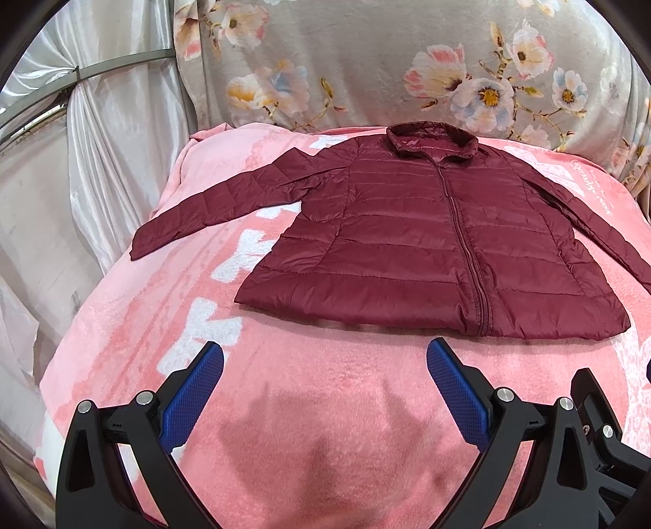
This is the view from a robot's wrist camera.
est. distance the surface at (320, 421) to the surface at (494, 267) - 25 cm
the surface at (320, 421) depth estimate - 19 cm
distance from the surface at (226, 388) to the surface at (138, 260) - 37 cm
the surface at (226, 388) camera distance - 22 cm
deeper object, the surface at (433, 430) vs the surface at (254, 91) - the surface at (254, 91)
sensor-to-surface at (494, 267) distance - 25 cm
sensor-to-surface at (138, 260) distance - 41 cm
depth reading for the surface at (239, 122) - 70 cm
